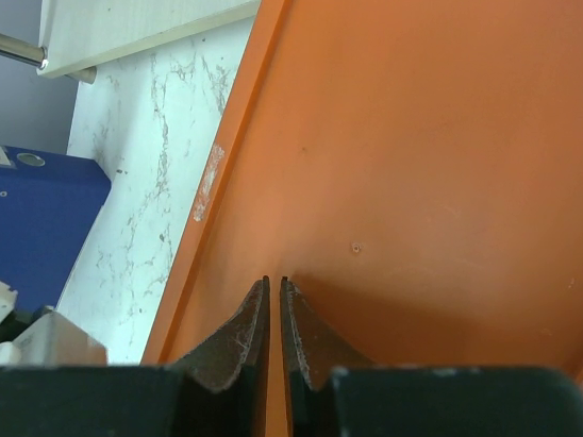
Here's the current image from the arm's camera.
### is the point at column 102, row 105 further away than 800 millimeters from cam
No

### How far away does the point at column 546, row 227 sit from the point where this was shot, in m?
0.102 meters

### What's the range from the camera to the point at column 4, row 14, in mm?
558 millimeters

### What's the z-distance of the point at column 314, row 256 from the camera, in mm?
145 millimeters

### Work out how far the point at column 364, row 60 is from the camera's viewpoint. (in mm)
138 millimeters

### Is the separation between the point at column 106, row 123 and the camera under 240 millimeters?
No

